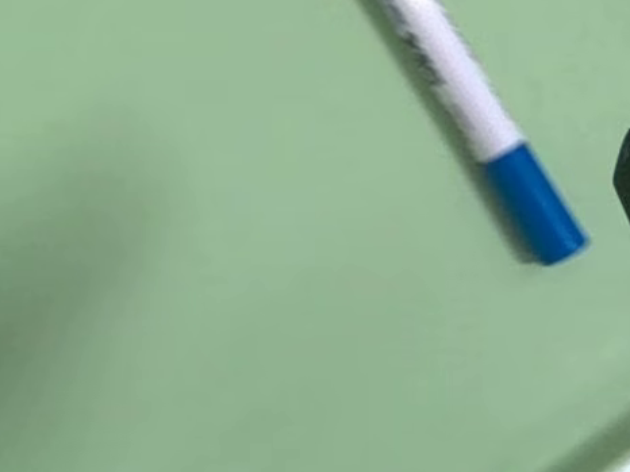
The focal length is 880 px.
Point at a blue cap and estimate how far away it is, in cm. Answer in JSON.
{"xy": [544, 222], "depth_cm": 26.8}
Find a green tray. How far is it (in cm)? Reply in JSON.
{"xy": [279, 394], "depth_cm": 27.2}
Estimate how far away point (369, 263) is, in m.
0.278
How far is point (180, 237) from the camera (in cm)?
27.5
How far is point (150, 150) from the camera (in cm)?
27.7
